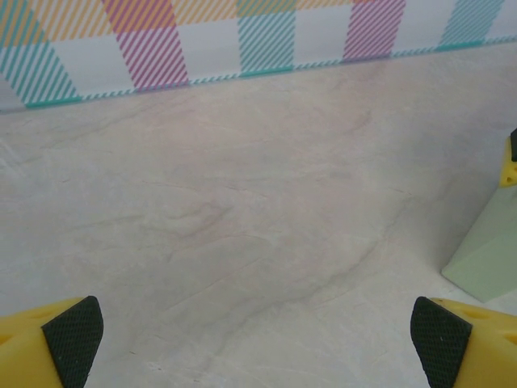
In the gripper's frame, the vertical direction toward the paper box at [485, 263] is down.
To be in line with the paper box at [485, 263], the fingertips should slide 18.5 cm right.
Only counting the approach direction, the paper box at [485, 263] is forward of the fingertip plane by 13.4 cm.
